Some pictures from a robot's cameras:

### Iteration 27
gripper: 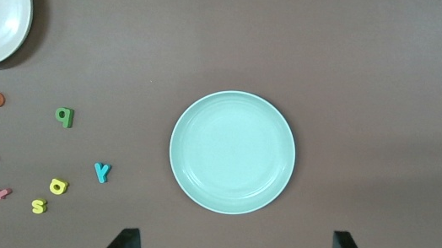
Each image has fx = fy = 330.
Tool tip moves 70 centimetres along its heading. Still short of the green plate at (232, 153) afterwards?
No


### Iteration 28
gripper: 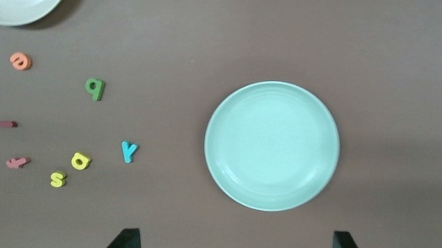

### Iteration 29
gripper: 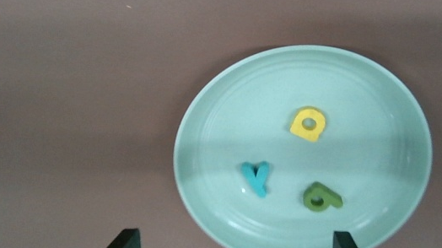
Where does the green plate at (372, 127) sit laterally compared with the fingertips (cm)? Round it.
10 centimetres to the right to line up with the green plate at (372, 127).

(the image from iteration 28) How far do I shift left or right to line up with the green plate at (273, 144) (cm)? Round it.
Maybe 3 centimetres to the right.

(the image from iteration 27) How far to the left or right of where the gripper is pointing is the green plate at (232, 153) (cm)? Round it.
I'd say 3 centimetres to the left.

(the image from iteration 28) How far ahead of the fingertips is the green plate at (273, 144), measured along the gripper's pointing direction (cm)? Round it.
About 34 centimetres, forward only.

